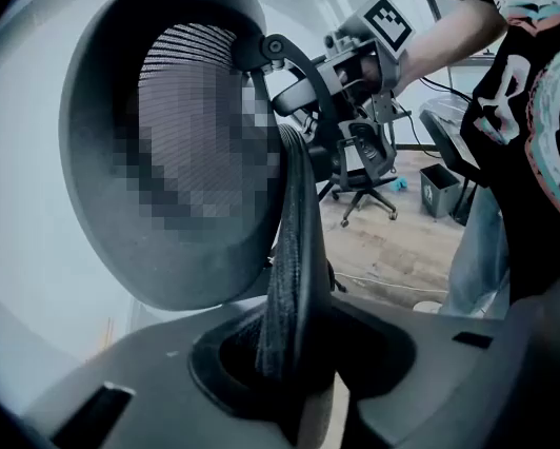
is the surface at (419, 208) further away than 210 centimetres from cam No
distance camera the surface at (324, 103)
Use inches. 5.8 inches
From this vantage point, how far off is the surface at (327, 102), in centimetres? 14.7 centimetres
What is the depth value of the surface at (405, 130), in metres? 1.269 metres
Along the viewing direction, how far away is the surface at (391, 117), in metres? 0.159 metres
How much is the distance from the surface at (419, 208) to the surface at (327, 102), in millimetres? 1233 millimetres
